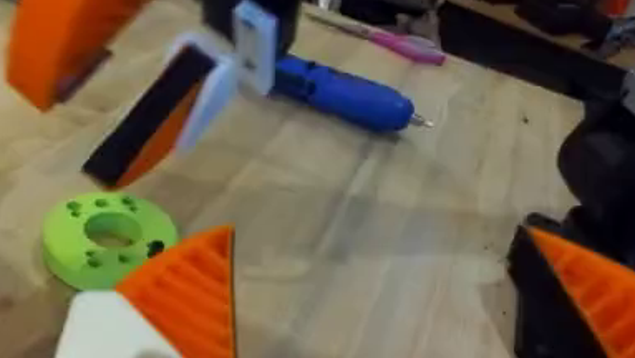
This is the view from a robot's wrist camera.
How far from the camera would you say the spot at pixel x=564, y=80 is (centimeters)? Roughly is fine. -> The range from the camera to the spot at pixel x=564, y=80 is 162 centimeters.
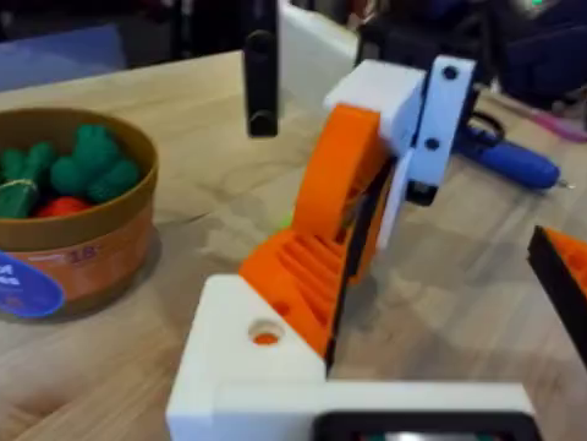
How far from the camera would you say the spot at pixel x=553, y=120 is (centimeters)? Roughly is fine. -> The range from the camera to the spot at pixel x=553, y=120 is 80 centimeters.
